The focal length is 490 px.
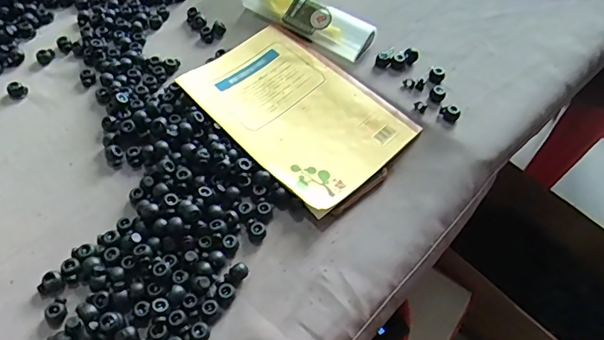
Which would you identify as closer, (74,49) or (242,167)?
(242,167)

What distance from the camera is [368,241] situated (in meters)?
0.429

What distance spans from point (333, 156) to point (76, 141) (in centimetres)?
25.0

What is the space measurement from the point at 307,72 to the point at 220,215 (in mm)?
190

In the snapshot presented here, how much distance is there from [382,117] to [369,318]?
0.196 m

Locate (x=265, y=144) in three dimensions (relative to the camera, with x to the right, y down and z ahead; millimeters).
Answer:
(-35, -24, 466)

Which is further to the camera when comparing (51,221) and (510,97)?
(510,97)

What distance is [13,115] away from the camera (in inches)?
18.76

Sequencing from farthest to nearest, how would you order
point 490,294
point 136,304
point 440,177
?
point 490,294 > point 440,177 > point 136,304

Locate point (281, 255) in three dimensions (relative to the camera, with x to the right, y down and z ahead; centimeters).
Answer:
(-1.7, 7.1, 41.4)

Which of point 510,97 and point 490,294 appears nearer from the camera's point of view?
point 510,97

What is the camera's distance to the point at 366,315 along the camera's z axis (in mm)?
396

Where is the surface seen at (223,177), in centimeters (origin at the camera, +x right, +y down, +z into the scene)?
(-7.1, 0.7, 44.1)

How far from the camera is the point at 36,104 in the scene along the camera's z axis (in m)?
0.490

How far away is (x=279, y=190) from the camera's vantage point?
0.439 m

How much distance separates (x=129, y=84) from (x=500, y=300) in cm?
62.7

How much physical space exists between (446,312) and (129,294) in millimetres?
579

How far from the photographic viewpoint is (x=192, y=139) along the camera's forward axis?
46.5cm

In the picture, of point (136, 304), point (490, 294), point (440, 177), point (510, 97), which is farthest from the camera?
point (490, 294)

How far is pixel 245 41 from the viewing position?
1.794 feet

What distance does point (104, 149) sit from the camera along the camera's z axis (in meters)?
0.458

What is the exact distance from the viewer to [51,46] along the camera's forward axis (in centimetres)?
53.4

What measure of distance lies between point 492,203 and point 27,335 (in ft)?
2.595
